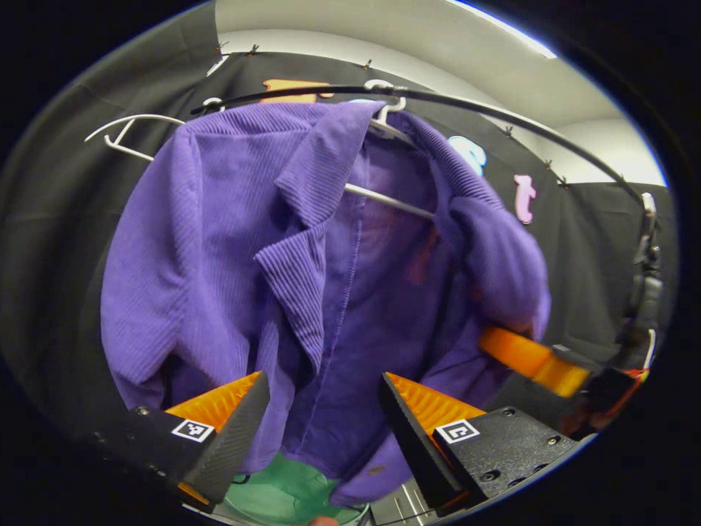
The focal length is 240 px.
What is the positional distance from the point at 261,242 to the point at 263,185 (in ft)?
0.177

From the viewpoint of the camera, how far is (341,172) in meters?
0.186

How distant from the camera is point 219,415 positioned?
0.074 m

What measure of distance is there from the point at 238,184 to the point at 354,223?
4.51 inches

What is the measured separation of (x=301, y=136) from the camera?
170mm

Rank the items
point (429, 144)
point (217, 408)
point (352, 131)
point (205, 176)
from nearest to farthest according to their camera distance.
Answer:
point (217, 408) < point (205, 176) < point (352, 131) < point (429, 144)

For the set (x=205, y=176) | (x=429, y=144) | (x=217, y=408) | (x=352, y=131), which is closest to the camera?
(x=217, y=408)

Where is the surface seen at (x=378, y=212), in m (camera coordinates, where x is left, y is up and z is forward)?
(-0.028, 0.056, 0.225)

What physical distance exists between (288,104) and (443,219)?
0.667ft

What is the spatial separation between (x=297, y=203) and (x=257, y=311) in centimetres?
10.7

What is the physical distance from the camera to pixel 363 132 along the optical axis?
18.8 cm

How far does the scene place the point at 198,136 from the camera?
13.2 cm

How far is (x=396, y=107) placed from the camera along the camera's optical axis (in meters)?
0.227

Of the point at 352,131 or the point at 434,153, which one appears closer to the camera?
the point at 352,131

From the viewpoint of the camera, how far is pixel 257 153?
0.161 meters

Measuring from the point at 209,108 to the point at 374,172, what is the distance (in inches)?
15.02

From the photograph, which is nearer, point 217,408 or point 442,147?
point 217,408

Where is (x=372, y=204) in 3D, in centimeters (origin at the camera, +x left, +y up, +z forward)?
(-2.3, 6.5, 22.4)

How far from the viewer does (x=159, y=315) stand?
0.116 meters

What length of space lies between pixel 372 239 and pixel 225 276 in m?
0.141

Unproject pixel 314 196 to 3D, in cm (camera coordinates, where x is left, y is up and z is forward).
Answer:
(2.8, 6.1, 17.9)

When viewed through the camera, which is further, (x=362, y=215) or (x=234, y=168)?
(x=362, y=215)

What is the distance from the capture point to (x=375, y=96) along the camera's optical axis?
0.663 meters
